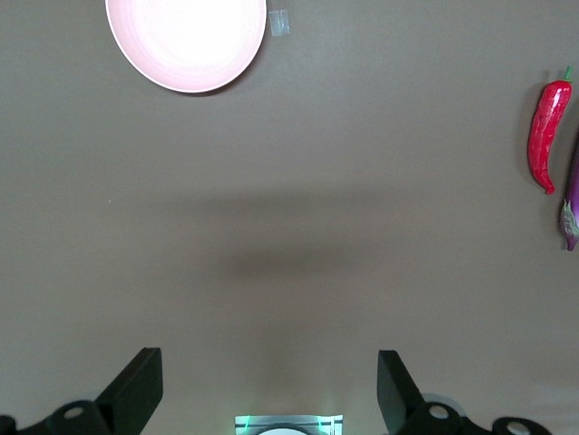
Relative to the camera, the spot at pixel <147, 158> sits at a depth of 0.528 m.
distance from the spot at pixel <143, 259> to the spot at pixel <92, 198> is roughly 0.117 m
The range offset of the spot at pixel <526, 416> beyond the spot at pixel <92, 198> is 0.112 m.
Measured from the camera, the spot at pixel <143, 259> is 0.571 m away.
